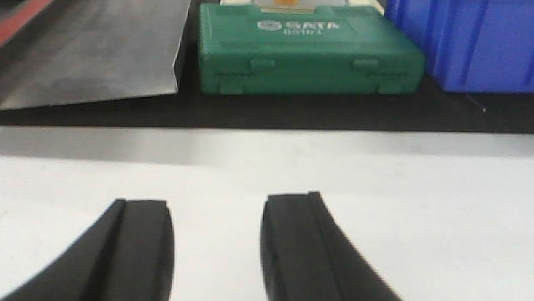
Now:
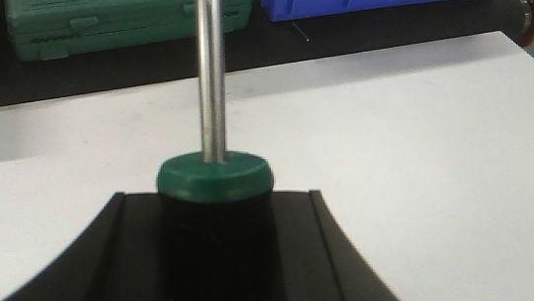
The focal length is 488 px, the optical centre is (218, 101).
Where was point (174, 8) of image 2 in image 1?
[345, 62]
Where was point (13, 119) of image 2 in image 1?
[188, 138]
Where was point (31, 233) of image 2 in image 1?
[193, 221]
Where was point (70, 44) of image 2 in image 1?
[247, 82]
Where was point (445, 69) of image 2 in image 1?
out of view
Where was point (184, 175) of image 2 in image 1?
moved
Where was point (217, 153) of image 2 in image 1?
moved
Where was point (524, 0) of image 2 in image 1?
out of view
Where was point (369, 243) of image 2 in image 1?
out of view
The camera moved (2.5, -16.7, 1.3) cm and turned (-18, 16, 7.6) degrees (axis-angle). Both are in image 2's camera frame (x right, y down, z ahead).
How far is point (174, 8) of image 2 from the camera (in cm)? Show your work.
Same point in image 1: (345, 62)
Lens distortion: small
Corrected for the turn = (345, 62) rotated by (18, -16, -7.6) degrees = (193, -107)
Parallax in y = -107 - 8 = -115 px
Pixels from centre = -107 - 101 = -208 px
Depth = (focal length * move down - pixels from centre * move ahead) / parallax = (488 * (-16.7) - (-208) * 1.3) / (-115) = (-8149.6 - (-270.4)) / (-115) = -7879.2 / (-115) = 68.5 cm
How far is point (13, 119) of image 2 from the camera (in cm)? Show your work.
Same point in image 1: (188, 138)
Lens distortion: small
Corrected for the turn = (188, 138) rotated by (18, -16, -7.6) degrees = (37, -7)
Parallax in y = -7 - 119 = -126 px
Pixels from centre = -7 - 101 = -108 px
Depth = (focal length * move down - pixels from centre * move ahead) / parallax = (488 * (-16.7) - (-108) * 1.3) / (-126) = (-8149.6 - (-140.4)) / (-126) = -8009.2 / (-126) = 63.6 cm
